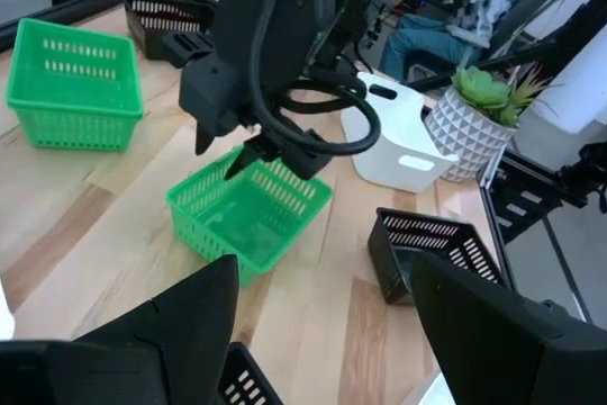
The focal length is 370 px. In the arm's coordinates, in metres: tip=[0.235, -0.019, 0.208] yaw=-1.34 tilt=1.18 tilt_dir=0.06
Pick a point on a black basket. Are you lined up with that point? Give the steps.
Black basket: pixel (247, 377)
Spot straight below the gripper: below the image
Offset right in the image ≈ 0.032 m
Offset up in the image ≈ 0.035 m
Image right, in the arm's axes = (cos(yaw), sin(yaw)) = (cos(-1.34), sin(-1.34)) = (0.229, -0.973)
Image up, in the arm's axes = (-sin(yaw), cos(yaw)) = (0.973, 0.229)
Move = offset right × image right + offset up × image up = 0.032 × (0.229, -0.973) + 0.035 × (0.973, 0.229) = (0.041, -0.023) m
Goal = tip + move = (0.235, -0.019) + (0.041, -0.023) = (0.276, -0.042) m
Distance to move = √(0.041² + (-0.023)²) = 0.047 m
Lined up (within 0.02 m)? 0.047 ≥ 0.02, so no
